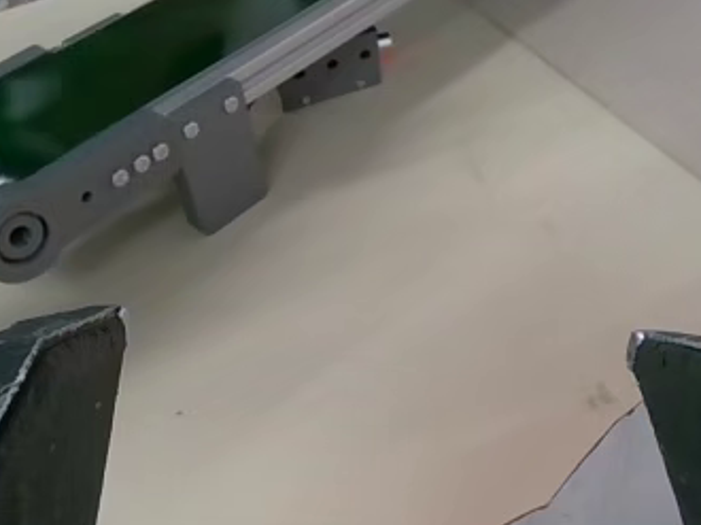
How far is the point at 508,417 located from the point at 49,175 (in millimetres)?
191

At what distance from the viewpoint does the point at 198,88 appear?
35.2 centimetres

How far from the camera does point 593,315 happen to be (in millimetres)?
329

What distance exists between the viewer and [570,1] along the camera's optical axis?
50.8 cm

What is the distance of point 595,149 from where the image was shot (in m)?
0.405

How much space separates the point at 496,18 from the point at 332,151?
5.92 inches

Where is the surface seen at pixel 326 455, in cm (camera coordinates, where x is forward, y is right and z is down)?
(29.7, -0.9, 6.9)

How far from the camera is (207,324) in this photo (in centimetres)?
35.2

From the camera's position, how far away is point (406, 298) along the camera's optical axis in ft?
1.146

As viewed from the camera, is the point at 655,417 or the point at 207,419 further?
the point at 207,419

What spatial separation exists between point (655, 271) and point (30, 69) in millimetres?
282

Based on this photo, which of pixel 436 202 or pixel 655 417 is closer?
pixel 655 417

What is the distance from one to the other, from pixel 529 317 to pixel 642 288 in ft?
0.154

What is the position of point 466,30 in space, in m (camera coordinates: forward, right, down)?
(0.499, 0.068, -0.135)

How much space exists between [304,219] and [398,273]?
0.192 feet

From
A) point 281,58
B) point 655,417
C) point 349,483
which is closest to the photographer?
point 655,417

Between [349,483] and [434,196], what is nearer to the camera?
[349,483]

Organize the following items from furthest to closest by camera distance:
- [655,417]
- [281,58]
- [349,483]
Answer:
[281,58] > [349,483] > [655,417]

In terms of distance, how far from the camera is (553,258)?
0.355 m

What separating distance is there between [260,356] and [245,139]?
10.3cm

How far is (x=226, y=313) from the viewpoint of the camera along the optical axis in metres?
0.356

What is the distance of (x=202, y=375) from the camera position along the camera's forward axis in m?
0.333

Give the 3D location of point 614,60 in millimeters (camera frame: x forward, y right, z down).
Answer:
(458, 141, -108)
